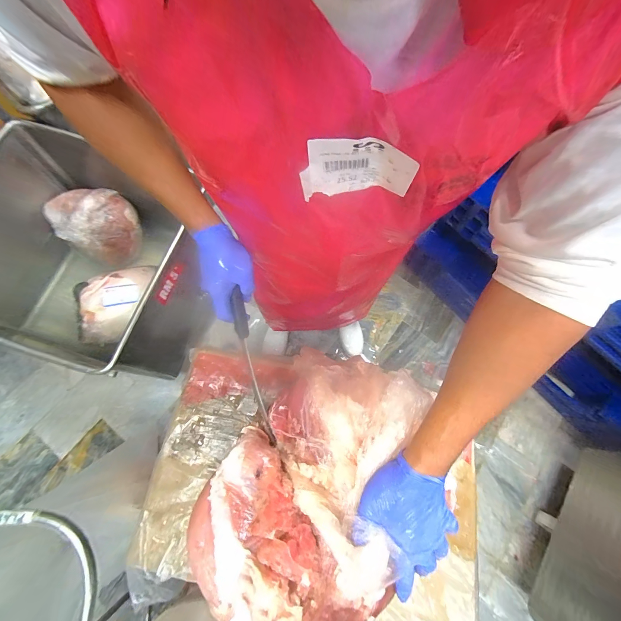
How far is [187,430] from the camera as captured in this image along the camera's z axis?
553mm

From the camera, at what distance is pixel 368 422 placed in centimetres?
40.0

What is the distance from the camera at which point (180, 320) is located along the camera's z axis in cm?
111.0

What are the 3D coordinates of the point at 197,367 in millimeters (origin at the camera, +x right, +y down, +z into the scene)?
(-232, 117, 591)

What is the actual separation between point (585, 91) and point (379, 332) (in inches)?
50.77

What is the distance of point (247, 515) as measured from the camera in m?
0.358

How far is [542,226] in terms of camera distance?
22.7cm

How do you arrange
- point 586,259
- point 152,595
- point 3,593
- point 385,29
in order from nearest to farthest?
point 385,29 < point 586,259 < point 152,595 < point 3,593

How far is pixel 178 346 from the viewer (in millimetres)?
1129

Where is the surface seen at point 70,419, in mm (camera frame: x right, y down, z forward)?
(-1001, 457, 1206)

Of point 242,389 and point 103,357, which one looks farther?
point 103,357

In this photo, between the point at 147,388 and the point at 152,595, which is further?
the point at 147,388

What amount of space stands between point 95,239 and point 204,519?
1.078m

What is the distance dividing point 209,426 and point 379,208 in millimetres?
504

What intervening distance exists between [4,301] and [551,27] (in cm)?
142.8

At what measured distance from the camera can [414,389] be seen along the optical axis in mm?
391

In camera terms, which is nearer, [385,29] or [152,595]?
[385,29]

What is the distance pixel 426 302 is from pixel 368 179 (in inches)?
52.26

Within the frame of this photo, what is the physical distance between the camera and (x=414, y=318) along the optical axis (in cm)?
142.4

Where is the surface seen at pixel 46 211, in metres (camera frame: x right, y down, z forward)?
(-0.925, -0.348, 1.012)

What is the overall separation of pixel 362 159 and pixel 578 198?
147 millimetres

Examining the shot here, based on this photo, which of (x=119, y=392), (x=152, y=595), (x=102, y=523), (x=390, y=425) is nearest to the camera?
(x=390, y=425)

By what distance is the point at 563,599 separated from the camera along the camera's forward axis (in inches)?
31.77
